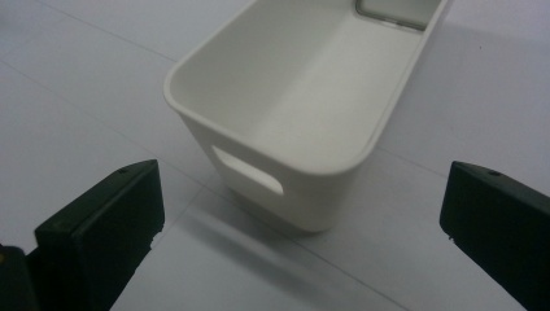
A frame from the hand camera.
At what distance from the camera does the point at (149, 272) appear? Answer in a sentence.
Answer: Looking through the camera, the point at (149, 272) is about 181 millimeters away.
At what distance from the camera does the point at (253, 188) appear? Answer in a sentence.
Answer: The point at (253, 188) appears at a camera distance of 162 millimeters.
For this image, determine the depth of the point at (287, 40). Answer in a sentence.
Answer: As far as I can tell, the point at (287, 40) is 213 millimeters from the camera.
